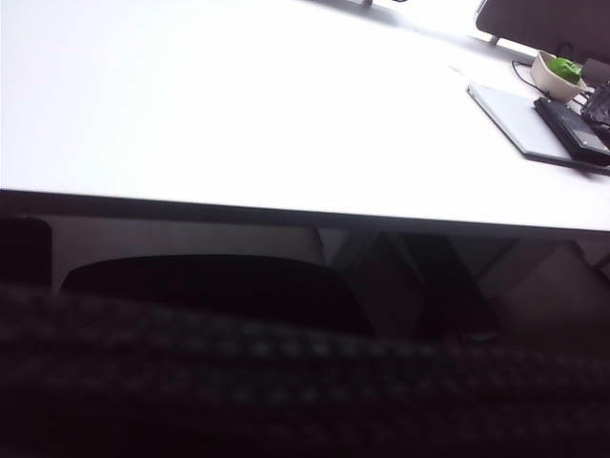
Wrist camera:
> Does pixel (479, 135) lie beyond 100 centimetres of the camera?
no
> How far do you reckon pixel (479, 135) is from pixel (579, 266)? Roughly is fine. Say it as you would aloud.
one hundred seventy-one centimetres
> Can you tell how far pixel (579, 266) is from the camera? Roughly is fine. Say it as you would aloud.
two hundred seven centimetres
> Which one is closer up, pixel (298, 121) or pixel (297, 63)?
pixel (298, 121)
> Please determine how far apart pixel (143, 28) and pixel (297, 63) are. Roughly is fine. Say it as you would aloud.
twenty-two centimetres
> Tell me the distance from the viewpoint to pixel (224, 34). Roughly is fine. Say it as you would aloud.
sixty-four centimetres
